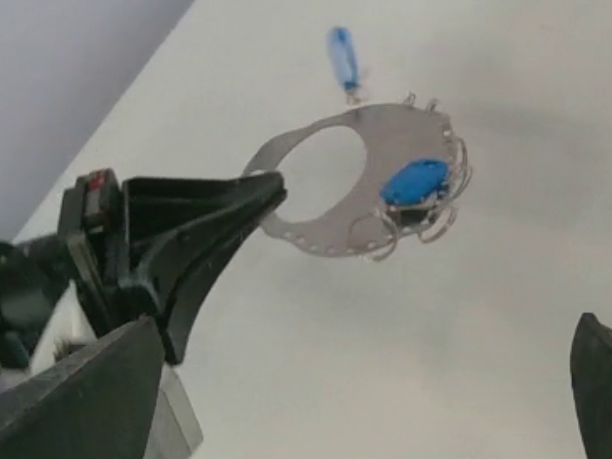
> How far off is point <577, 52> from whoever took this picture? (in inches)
21.6 in
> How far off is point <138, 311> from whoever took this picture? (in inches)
12.0 in
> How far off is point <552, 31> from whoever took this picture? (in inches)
22.5 in
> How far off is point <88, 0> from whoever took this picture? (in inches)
33.5 in
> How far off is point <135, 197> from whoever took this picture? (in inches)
14.7 in
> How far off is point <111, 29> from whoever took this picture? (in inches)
34.6 in
